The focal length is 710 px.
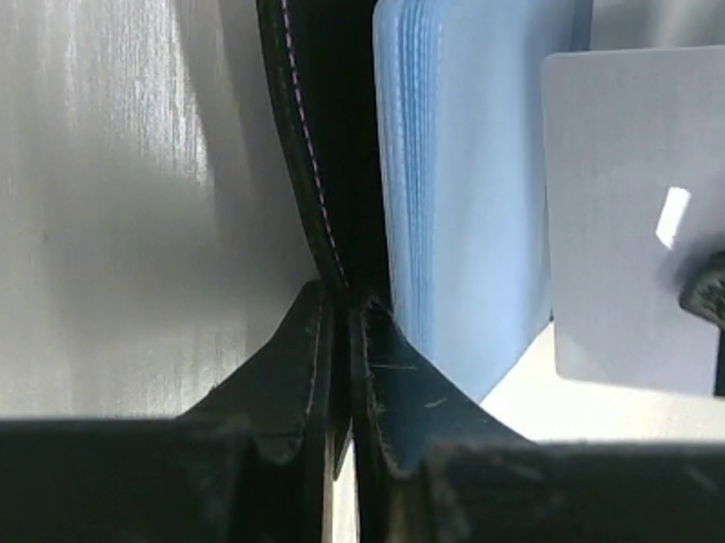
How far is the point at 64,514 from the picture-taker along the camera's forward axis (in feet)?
0.105

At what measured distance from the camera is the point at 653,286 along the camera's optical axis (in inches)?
6.08

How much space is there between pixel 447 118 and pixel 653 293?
0.070 metres

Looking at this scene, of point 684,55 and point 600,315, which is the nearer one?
point 684,55

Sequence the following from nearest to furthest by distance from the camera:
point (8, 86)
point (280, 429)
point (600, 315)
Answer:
point (280, 429), point (8, 86), point (600, 315)

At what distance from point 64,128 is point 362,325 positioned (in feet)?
0.185

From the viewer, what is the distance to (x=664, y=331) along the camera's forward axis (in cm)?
16.0

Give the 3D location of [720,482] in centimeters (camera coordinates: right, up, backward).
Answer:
(1.6, -0.9, -3.3)

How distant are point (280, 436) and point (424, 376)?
0.087 feet

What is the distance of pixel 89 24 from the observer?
103 mm

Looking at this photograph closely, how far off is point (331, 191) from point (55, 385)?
0.060m

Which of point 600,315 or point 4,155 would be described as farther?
point 600,315

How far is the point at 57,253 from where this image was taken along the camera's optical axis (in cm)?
11.6

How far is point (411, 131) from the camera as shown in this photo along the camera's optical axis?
111 mm

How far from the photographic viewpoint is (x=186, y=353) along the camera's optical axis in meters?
0.139

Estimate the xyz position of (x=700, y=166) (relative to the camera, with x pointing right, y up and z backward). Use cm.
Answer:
(6.5, 2.0, -13.6)

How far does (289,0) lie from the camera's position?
0.108 metres

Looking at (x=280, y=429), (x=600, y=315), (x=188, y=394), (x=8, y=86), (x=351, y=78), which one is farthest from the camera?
(x=600, y=315)

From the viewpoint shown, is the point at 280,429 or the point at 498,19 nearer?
the point at 280,429

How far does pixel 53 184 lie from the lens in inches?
4.35

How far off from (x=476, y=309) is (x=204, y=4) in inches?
2.98

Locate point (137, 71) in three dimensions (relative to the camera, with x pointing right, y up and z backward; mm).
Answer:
(-36, 32, -110)
